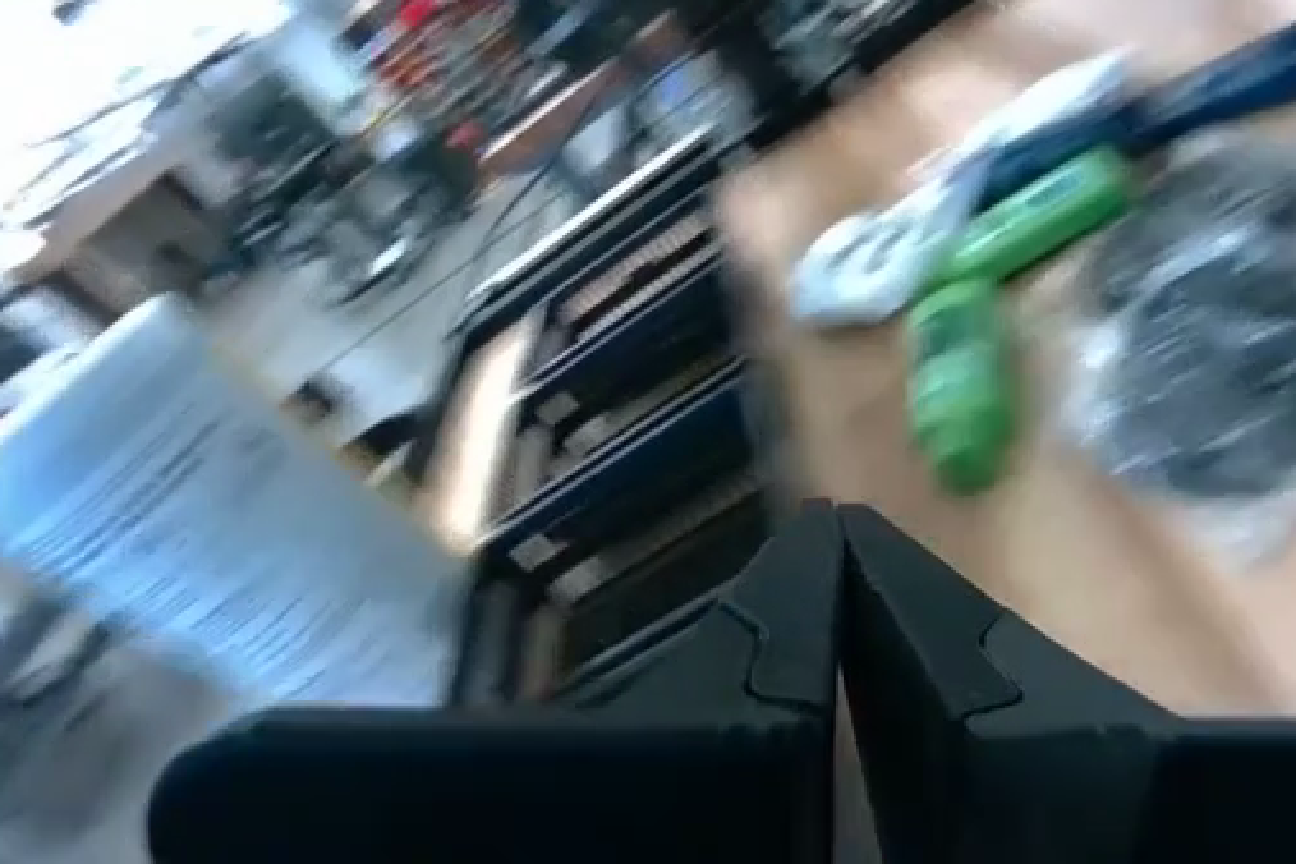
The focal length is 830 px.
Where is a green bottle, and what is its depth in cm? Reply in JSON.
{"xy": [959, 377], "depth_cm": 31.4}
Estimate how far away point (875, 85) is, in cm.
65.5
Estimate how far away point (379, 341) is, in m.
4.635
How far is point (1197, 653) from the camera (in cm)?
21.6
